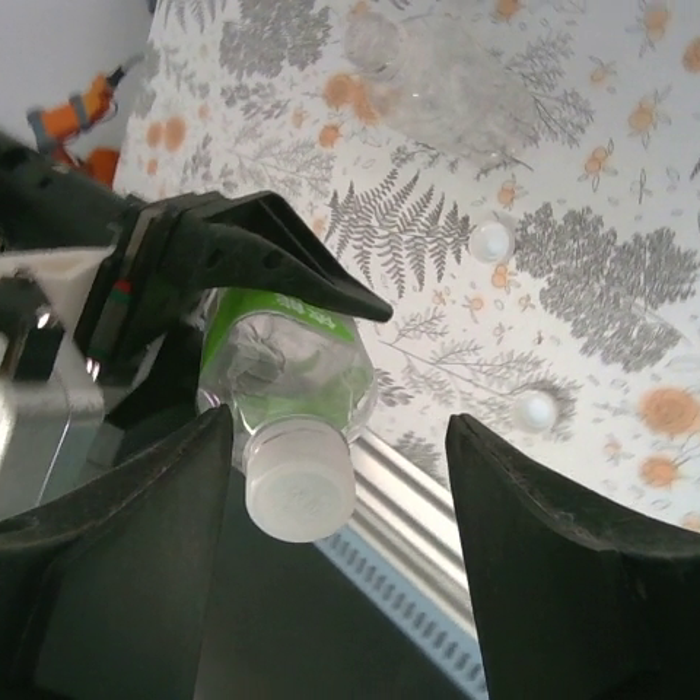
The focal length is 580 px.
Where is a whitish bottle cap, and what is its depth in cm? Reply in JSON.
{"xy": [535, 411], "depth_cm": 40.2}
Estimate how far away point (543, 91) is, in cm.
39.3
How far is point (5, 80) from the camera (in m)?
0.656
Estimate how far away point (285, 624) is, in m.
0.564
